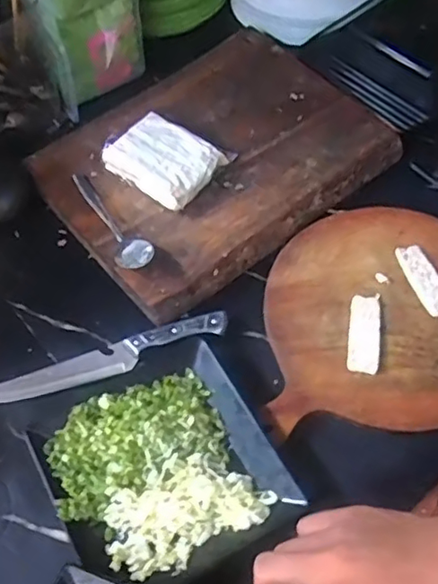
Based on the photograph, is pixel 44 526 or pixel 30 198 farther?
pixel 30 198

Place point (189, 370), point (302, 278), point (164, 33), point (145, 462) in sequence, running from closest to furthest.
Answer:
point (145, 462)
point (189, 370)
point (302, 278)
point (164, 33)

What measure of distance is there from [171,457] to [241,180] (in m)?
0.335

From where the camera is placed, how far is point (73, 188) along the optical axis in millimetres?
678

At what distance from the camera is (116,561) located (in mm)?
473

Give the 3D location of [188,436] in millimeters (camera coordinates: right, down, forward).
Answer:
(-28, 132, 518)

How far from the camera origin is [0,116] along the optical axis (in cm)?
72.9

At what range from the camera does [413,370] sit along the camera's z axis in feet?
1.858

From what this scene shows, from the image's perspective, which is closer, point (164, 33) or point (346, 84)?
point (346, 84)

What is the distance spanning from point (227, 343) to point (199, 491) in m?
0.160

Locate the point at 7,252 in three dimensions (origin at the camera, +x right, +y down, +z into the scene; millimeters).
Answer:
(-247, -46, 669)

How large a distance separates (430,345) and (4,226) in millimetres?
486

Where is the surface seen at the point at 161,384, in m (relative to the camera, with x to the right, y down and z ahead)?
(-0.056, 0.090, 0.552)

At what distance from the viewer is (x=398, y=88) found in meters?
0.715

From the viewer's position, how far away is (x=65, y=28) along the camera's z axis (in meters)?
0.710

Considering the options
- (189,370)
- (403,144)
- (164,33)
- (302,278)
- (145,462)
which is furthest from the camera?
(164,33)

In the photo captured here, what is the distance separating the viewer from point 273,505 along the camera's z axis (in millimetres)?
488

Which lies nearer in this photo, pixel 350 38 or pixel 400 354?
pixel 400 354

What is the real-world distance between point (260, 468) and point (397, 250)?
28.6 centimetres

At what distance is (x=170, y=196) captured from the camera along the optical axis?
641mm

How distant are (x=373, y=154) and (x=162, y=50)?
340mm

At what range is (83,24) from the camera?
724 mm

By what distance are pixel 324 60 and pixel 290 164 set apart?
172 mm
